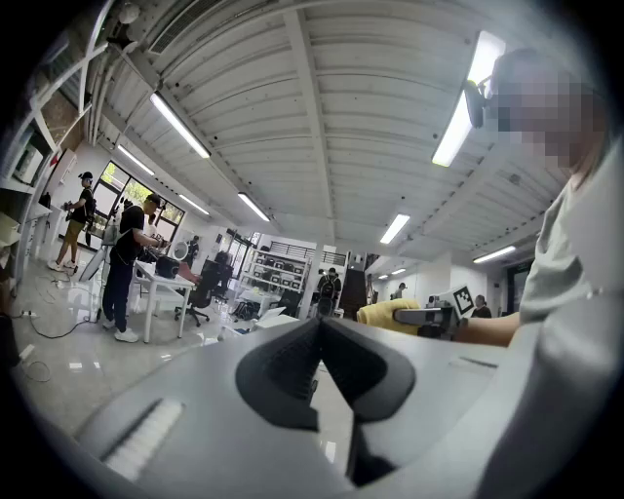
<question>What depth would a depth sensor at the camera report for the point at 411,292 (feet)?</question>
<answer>13.5 ft</answer>
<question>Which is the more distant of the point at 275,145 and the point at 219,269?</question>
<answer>the point at 219,269</answer>
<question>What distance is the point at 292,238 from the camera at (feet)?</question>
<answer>15.2 ft</answer>
